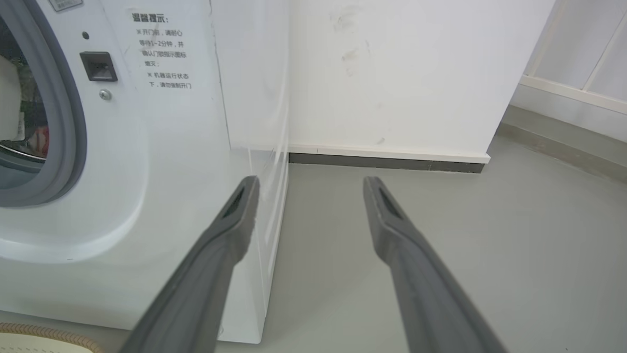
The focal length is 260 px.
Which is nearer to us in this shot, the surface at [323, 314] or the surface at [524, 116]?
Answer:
the surface at [323, 314]
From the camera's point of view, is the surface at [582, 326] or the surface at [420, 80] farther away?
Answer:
the surface at [420, 80]
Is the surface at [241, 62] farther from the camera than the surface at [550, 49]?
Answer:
no
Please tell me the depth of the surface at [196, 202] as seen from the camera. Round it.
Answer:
10 inches
